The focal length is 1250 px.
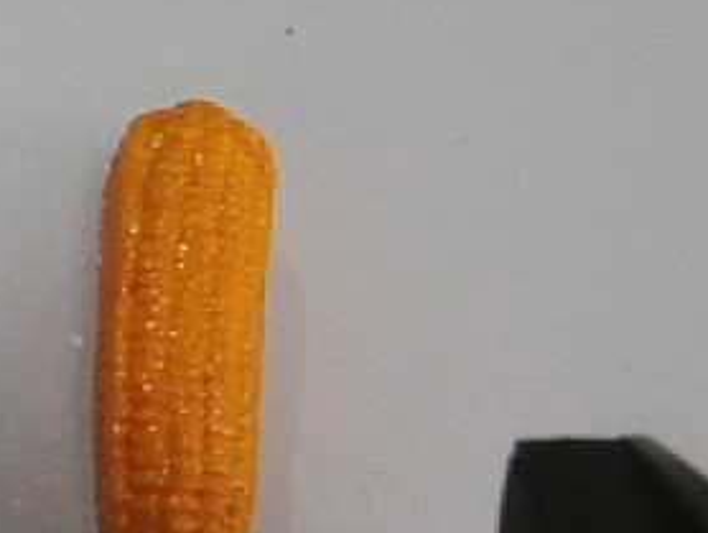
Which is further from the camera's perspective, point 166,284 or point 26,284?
point 26,284

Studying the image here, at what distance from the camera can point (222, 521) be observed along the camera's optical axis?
0.951 ft

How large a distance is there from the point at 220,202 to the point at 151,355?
4.4 cm

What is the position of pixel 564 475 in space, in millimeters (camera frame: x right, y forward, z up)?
(17, 110, -17)

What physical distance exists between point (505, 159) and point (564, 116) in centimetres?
2.6

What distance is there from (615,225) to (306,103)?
0.319 feet

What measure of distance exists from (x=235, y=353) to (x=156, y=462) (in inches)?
1.30

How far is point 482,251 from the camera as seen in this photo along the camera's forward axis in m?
0.372

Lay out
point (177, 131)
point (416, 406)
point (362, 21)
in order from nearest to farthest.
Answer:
point (177, 131) < point (416, 406) < point (362, 21)

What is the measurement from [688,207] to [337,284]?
0.110 m

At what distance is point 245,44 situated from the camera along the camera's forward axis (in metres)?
0.390

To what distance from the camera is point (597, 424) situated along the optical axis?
13.93 inches

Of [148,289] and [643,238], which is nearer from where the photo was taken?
[148,289]

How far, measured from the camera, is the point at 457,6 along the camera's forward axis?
0.411m

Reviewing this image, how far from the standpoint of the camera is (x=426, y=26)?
406 millimetres

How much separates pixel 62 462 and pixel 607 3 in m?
0.232

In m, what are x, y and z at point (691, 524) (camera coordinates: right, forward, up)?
(0.025, 0.101, -0.019)

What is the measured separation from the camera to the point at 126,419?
0.955 ft

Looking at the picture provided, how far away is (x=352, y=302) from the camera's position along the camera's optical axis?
1.170 ft

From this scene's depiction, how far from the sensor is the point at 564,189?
0.386m

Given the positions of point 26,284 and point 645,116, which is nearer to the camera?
point 26,284

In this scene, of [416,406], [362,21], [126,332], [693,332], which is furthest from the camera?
[362,21]

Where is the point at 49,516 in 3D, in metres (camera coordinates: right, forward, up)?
(-0.077, 0.314, -0.063)
